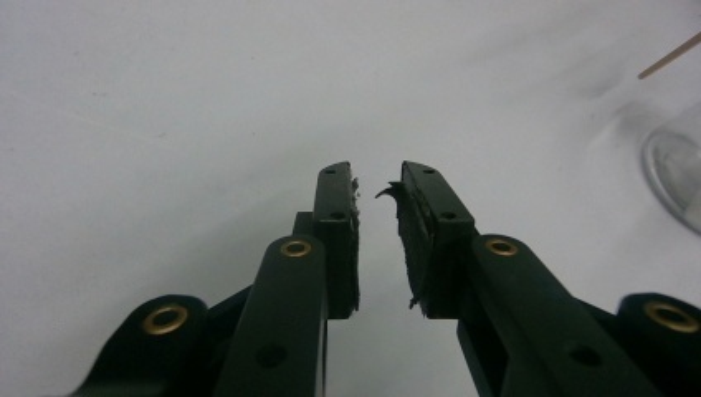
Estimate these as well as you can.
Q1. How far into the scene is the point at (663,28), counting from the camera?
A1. 11.7 in

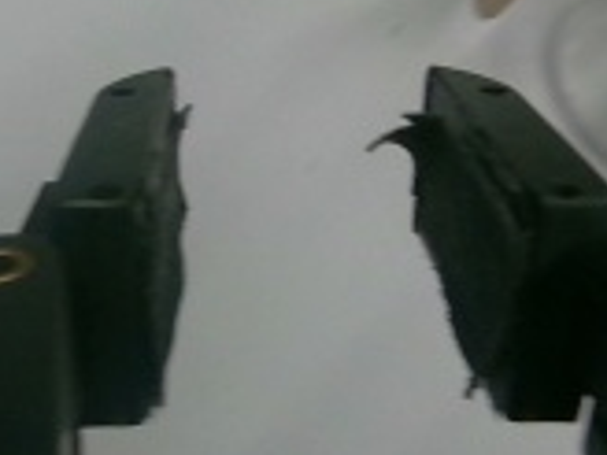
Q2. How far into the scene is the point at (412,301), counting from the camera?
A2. 8.1 in

